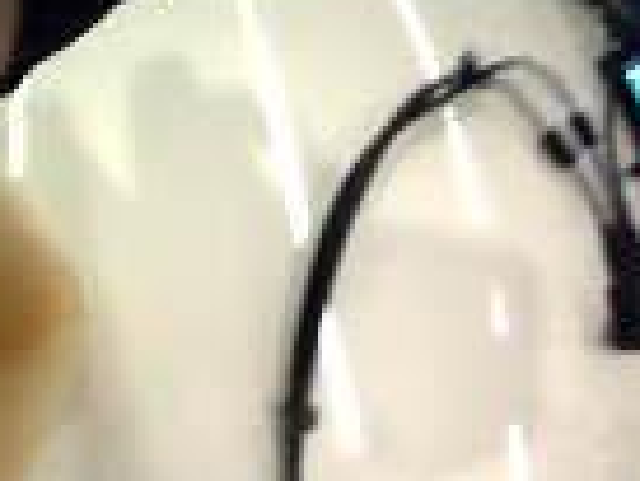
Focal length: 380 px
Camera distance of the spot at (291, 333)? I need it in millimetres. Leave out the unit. 113
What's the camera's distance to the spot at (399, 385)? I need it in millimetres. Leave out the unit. 123
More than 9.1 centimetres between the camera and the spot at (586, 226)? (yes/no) Yes
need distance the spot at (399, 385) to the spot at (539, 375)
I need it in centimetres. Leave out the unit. 8
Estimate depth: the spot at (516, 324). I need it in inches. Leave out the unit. 6
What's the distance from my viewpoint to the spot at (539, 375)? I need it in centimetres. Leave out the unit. 15
